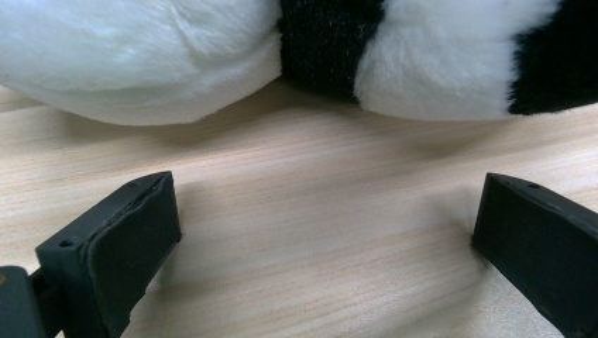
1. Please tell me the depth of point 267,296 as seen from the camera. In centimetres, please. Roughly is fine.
about 10 cm
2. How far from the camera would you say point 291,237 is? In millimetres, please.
about 103 mm
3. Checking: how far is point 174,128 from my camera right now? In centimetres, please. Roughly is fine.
about 12 cm
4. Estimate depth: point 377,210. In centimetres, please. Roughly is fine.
about 11 cm
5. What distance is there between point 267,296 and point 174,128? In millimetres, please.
about 72 mm
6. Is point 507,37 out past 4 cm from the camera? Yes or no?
yes
